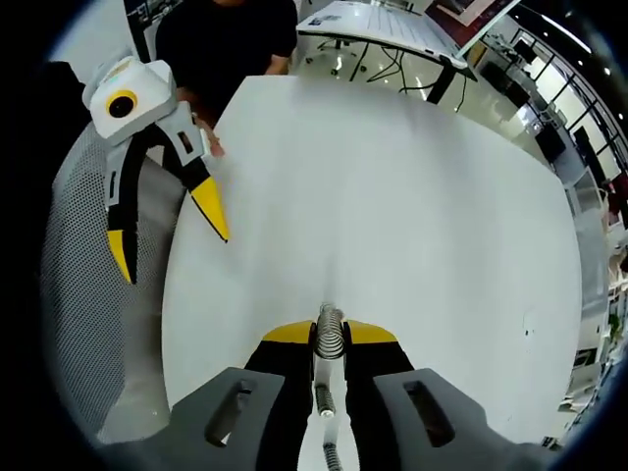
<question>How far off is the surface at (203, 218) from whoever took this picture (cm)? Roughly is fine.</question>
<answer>22</answer>
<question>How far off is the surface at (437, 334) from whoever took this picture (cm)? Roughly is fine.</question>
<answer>20</answer>
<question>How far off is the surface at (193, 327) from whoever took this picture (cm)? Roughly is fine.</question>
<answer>18</answer>
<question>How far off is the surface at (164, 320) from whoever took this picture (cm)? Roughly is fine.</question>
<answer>18</answer>
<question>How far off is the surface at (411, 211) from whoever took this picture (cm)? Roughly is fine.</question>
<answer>25</answer>
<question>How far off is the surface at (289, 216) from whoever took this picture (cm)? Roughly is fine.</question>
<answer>24</answer>
